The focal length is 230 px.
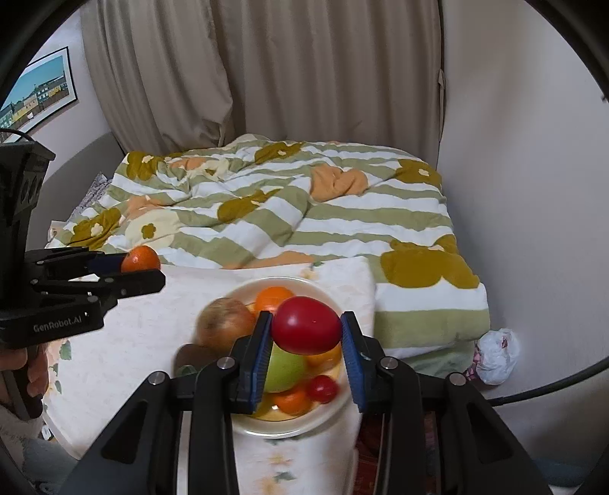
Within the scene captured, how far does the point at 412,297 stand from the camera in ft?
1.367

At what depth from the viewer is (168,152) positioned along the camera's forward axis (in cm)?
125.7

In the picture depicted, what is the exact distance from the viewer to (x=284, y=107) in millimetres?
1123

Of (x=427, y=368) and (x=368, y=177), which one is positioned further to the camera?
(x=368, y=177)

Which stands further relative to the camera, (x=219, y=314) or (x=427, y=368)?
(x=427, y=368)

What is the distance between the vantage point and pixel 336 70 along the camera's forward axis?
877mm

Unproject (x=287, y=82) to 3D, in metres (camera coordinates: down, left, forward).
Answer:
(-0.953, 0.093, 0.986)

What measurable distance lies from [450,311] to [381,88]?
3.731ft

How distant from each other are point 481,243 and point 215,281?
2.746 ft

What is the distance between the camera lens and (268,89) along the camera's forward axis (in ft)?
3.336

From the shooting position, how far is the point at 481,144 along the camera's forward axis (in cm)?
58.1

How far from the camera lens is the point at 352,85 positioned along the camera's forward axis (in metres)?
0.938

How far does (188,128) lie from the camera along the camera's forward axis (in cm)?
111.7

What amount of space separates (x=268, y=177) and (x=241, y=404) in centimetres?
91.2

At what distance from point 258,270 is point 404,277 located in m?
0.289

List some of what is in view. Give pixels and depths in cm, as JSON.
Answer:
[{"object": "green-striped flowered duvet", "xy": [304, 213], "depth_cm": 74.1}, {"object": "red tomato-like fruit", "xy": [306, 324], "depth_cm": 10.5}, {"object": "crumpled white bag", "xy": [495, 352], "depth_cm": 43.7}, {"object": "russet apple", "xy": [225, 322], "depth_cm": 22.4}]

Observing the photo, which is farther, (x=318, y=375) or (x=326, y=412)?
(x=318, y=375)

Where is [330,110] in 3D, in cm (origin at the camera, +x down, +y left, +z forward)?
(-80.9, -13.8, 107.1)
